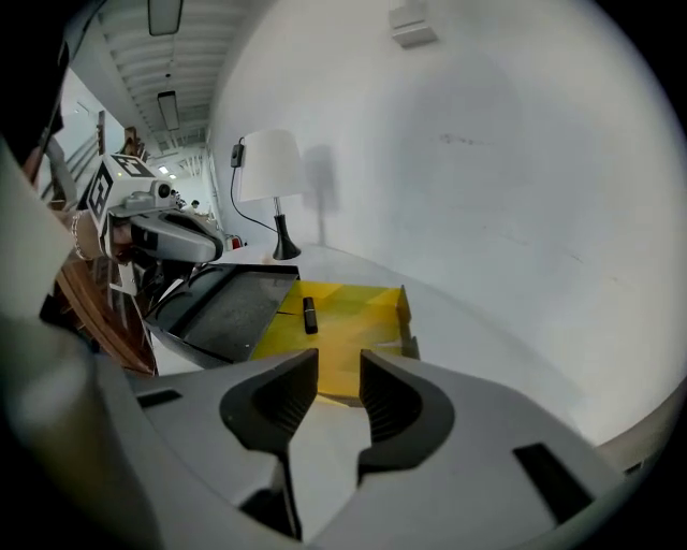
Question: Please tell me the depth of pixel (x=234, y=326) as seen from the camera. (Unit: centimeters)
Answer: 20.1 cm from the camera.

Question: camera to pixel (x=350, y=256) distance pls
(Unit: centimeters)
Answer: That's 51.4 cm.

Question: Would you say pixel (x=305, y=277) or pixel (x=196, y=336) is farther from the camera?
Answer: pixel (x=305, y=277)

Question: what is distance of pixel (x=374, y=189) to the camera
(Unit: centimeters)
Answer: It's about 37.6 cm away.

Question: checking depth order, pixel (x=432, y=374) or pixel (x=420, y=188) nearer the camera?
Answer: Pretty sure it's pixel (x=432, y=374).

